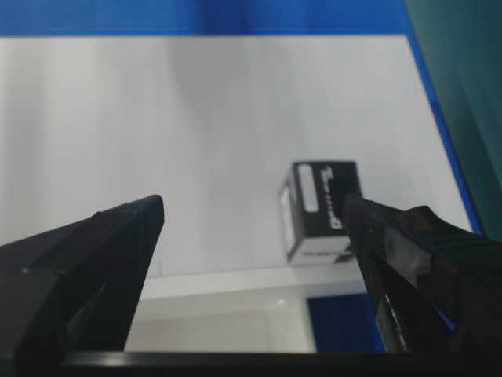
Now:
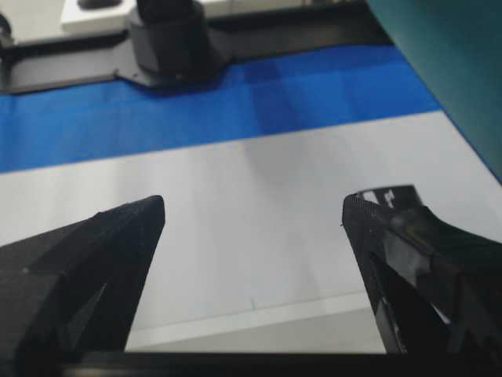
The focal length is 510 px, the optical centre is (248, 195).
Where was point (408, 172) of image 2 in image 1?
[353, 117]
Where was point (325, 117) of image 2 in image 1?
[275, 1]
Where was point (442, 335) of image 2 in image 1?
on the gripper
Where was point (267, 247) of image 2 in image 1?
[185, 197]
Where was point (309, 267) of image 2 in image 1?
[228, 229]
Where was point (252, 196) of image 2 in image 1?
[175, 126]
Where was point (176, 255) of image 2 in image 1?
[80, 197]
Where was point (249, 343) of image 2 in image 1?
[154, 307]
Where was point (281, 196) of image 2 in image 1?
[208, 131]
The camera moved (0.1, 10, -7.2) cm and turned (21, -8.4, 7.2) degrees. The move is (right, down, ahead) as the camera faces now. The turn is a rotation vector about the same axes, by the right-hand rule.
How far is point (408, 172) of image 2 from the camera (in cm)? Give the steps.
In image 1: (353, 117)
Lens distortion: small
Corrected for the turn = (353, 117) rotated by (-21, 8.4, -7.2) degrees = (436, 288)
Disparity in y = 288 - 172 = 116 px
Pixels from centre = 288 - 195 = 93 px
Depth = (focal length * move down - pixels from centre * move ahead) / disparity = (510 * 10 - 93 * (-7.2)) / 116 = (5100 - (-669.6)) / 116 = 5769.6 / 116 = 49.7 cm
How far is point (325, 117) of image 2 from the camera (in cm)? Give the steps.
In image 1: (275, 1)
Lens distortion: small
Corrected for the turn = (275, 1) rotated by (-21, 8.4, -7.2) degrees = (335, 189)
Disparity in y = 189 - 117 = 72 px
Pixels from centre = 189 - 195 = -6 px
Depth = (focal length * move down - pixels from centre * move ahead) / disparity = (510 * 10 - (-6) * (-7.2)) / 72 = (5100 - 43.2) / 72 = 5056.8 / 72 = 70.2 cm
